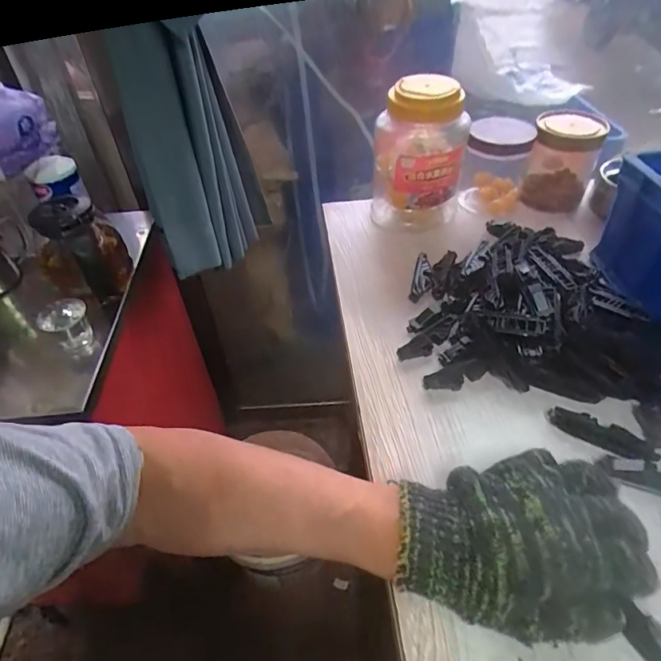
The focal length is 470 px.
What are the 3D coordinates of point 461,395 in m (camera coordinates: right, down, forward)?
(0.121, 0.060, 0.435)

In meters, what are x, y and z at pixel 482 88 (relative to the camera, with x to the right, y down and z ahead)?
(0.397, -0.633, 1.234)

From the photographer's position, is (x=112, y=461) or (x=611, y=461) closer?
(x=112, y=461)

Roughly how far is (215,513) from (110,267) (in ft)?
1.311

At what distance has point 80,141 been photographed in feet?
2.709

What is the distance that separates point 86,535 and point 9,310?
495 mm

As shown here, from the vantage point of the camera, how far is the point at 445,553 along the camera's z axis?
11.36 inches

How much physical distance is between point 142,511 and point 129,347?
0.891m

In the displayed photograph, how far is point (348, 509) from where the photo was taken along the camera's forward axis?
307mm

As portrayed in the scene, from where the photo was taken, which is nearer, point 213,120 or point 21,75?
point 213,120

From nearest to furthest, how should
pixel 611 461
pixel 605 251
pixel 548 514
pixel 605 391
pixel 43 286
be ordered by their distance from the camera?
1. pixel 548 514
2. pixel 611 461
3. pixel 605 391
4. pixel 605 251
5. pixel 43 286

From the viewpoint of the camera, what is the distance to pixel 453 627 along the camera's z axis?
0.301m

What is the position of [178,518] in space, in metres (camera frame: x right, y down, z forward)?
(-0.104, 0.129, 0.323)

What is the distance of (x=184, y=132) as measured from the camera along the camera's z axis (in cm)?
51.8

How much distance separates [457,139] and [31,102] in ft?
1.630

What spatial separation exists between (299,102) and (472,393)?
99.2 cm

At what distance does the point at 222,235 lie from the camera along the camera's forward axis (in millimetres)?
860

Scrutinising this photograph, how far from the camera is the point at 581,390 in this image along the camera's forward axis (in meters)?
0.419

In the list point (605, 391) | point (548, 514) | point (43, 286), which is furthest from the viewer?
point (43, 286)

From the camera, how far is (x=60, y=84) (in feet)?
2.366

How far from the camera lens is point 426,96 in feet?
1.770

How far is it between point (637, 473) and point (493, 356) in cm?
14.4

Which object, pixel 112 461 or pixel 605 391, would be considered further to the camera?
pixel 605 391
